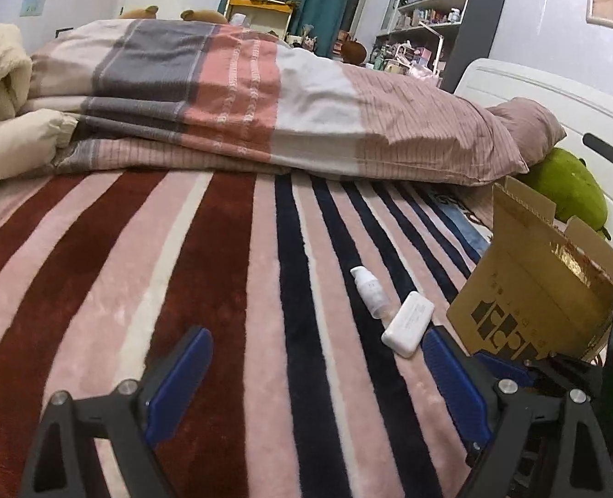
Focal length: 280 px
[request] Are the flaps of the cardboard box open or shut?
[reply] The flaps of the cardboard box are open.
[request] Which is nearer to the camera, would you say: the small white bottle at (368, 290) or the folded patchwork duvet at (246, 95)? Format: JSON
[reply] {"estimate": "small white bottle"}
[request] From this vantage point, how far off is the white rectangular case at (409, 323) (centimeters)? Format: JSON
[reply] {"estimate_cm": 25.6}
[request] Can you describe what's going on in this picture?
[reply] A gripper with blue pads reaches over a bed with striped covers, where a small white bottle, a white rectangular item and a cardboard box are lying, with shelves in the background.
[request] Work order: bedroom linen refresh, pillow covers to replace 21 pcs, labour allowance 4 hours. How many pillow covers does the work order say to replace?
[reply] The work order says to replace 21 pcs.
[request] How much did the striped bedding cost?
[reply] The photo gives no way to tell what the bedding cost.
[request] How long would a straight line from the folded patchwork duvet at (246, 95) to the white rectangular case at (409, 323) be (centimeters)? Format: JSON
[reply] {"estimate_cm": 43.5}
